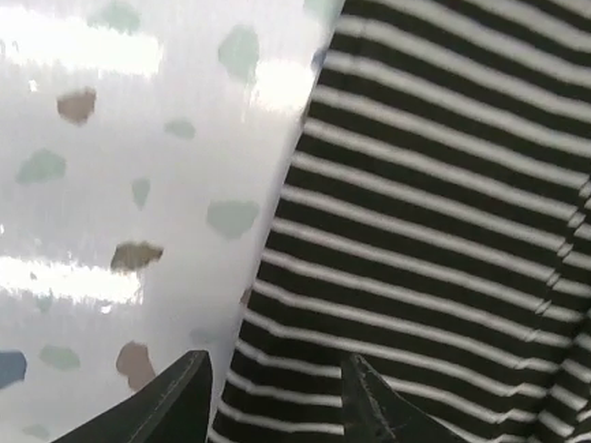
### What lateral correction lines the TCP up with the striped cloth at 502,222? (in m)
right: 0.072

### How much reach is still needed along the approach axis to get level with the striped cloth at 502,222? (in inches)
1.7

